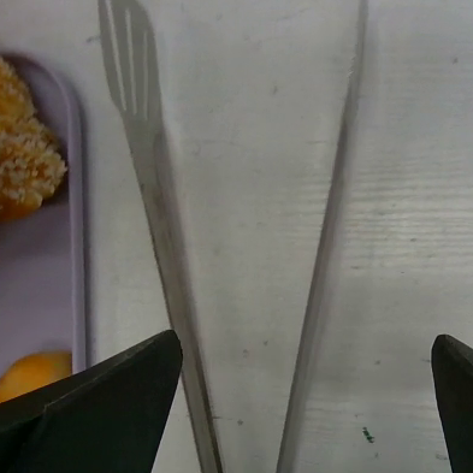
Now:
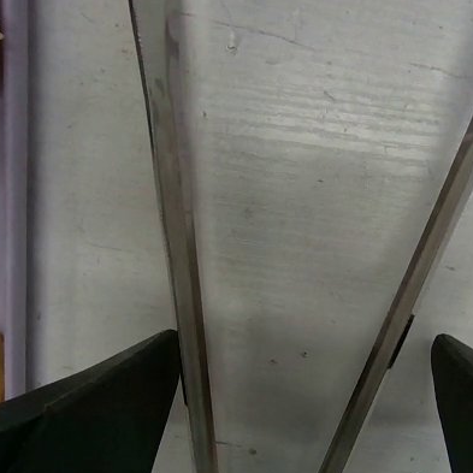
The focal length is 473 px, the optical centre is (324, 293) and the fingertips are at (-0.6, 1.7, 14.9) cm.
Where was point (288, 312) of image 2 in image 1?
[251, 312]
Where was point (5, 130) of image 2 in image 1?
[70, 222]
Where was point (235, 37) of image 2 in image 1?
[197, 147]
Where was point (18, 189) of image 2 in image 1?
[78, 257]
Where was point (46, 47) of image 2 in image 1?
[92, 172]
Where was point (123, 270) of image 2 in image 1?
[144, 300]
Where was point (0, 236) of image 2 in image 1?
[68, 289]
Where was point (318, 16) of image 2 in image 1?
[244, 126]
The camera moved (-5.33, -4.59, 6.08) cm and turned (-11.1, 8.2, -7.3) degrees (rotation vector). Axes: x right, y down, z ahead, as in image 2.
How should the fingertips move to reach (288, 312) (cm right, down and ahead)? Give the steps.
In image 1: (251, 312)
Lens distortion: small
Corrected for the turn = (251, 312) rotated by (11.1, -8.2, 7.3) degrees = (182, 205)
Parallax in y = 205 - 312 = -107 px
Pixels from centre = 205 - 293 = -88 px
Depth = (focal length * move down - pixels from centre * move ahead) / parallax = (473 * (-4.59) - (-88) * 6.08) / (-107) = (-2171.07 - (-535.04)) / (-107) = -1636.03 / (-107) = 15.3 cm
Right of the camera = (x - centre x) * depth / focal length = (288 - 324) * 15.3 / 473 = -1.2 cm
Down from the camera = (y - centre y) * depth / focal length = (312 - 293) * 15.3 / 473 = 0.6 cm
From the fingertips = (right, down, depth) - fingertips = (-1.2, 0.6, 15.3) - (-0.6, 1.7, 14.9) = (-0.6, -1.1, 0.4) cm
Would closing now pinch that exact spot? maybe
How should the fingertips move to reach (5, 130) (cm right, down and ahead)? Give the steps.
In image 1: (70, 222)
Lens distortion: small
Corrected for the turn = (70, 222) rotated by (11.1, -8.2, 7.3) degrees = (-25, 70)
Parallax in y = 70 - 130 = -60 px
Pixels from centre = 70 - 293 = -223 px
Depth = (focal length * move down - pixels from centre * move ahead) / parallax = (473 * (-4.59) - (-223) * 6.08) / (-60) = (-2171.07 - (-1355.84)) / (-60) = -815.23 / (-60) = 13.6 cm
Right of the camera = (x - centre x) * depth / focal length = (5 - 324) * 13.6 / 473 = -9.2 cm
Down from the camera = (y - centre y) * depth / focal length = (130 - 293) * 13.6 / 473 = -4.7 cm
From the fingertips = (right, down, depth) - fingertips = (-9.2, -4.7, 13.6) - (-0.6, 1.7, 14.9) = (-8.6, -6.4, -1.3) cm
Would closing now pinch that exact spot? no
